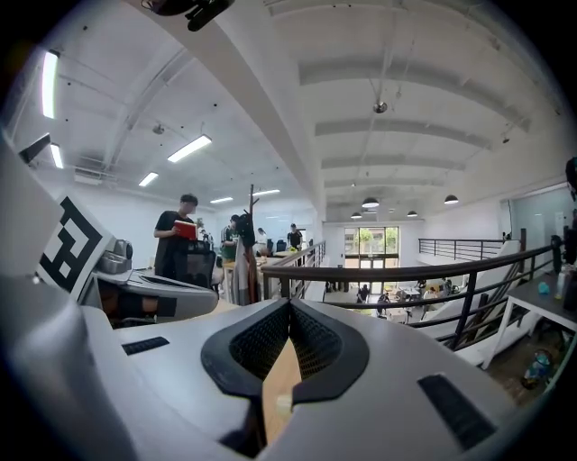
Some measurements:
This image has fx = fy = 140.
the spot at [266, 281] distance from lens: 0.9 m
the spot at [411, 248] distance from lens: 5.4 m
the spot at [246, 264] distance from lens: 1.2 m
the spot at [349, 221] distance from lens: 6.2 m
